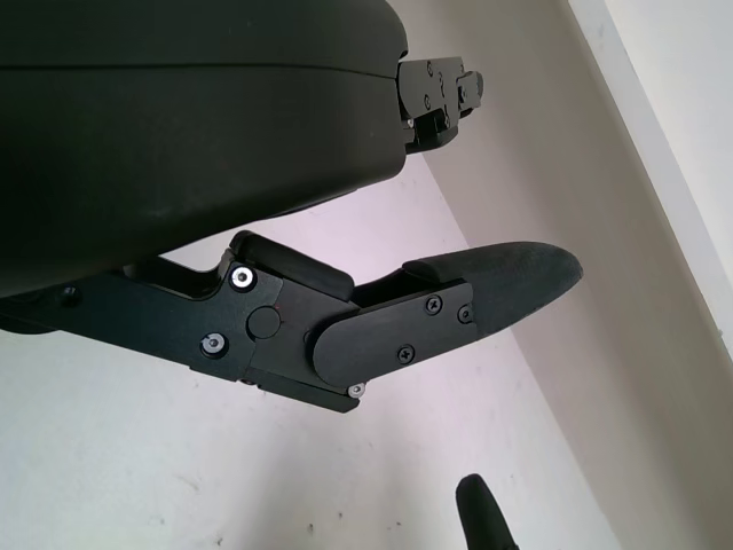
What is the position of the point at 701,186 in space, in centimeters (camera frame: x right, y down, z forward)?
(33.5, -8.4, 44.3)

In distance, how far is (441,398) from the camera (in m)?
0.40

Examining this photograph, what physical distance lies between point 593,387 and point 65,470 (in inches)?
24.73

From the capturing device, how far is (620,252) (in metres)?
0.53

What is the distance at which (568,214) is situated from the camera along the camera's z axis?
1.780ft

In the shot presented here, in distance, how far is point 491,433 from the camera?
0.46 metres

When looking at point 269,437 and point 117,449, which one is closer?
point 117,449

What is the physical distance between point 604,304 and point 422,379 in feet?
1.01

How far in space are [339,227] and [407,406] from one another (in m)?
0.16

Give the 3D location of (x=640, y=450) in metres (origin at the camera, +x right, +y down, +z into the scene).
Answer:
(0.381, 0.250, 0.616)

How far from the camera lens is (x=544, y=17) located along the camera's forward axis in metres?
0.47

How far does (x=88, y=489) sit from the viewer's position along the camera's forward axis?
0.16 meters

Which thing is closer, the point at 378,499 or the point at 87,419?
the point at 87,419

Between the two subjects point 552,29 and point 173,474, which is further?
point 552,29

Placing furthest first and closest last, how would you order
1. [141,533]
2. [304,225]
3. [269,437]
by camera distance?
1. [304,225]
2. [269,437]
3. [141,533]

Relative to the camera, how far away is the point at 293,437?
0.824 feet

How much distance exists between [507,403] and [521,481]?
0.09m

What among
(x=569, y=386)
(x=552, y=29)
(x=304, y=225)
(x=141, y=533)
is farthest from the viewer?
(x=569, y=386)

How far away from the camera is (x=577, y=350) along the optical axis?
23.84 inches

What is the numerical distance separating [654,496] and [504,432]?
339 mm

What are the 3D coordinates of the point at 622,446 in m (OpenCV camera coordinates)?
(0.363, 0.249, 0.630)

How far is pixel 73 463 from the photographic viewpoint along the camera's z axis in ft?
0.54

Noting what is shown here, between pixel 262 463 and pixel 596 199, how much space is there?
467 millimetres
